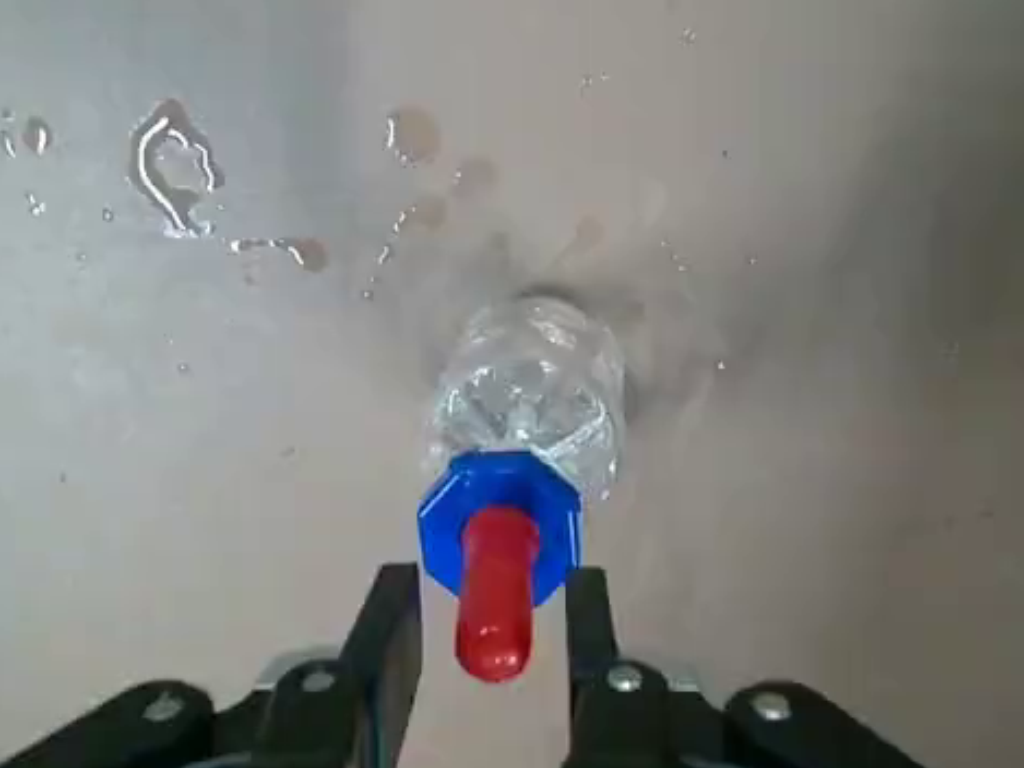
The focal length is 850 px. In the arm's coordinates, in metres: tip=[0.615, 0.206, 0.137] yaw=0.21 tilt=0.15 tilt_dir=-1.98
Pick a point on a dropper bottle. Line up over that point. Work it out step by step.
Dropper bottle: at (520, 409)
Spot straight below the gripper: (495, 607)
Offset right in the picture ~ -0.004 m
Offset up in the picture ~ 0.012 m
Picture right, in the arm's axes = (cos(yaw), sin(yaw)) = (cos(0.21), sin(0.21)) = (0.978, 0.208)
Picture up, in the arm's axes = (-sin(yaw), cos(yaw)) = (-0.208, 0.978)
Move = offset right * picture right + offset up * picture up = -0.004 * (0.978, 0.208) + 0.012 * (-0.208, 0.978) = (-0.006, 0.011) m
New position = tip + move = (0.615, 0.206) + (-0.006, 0.011) = (0.609, 0.217) m
Length of the move = sqrt((-0.006)**2 + 0.011**2) = 0.013 m
Lined up before moving (within 0.02 m)? 0.013 < 0.02, so yes
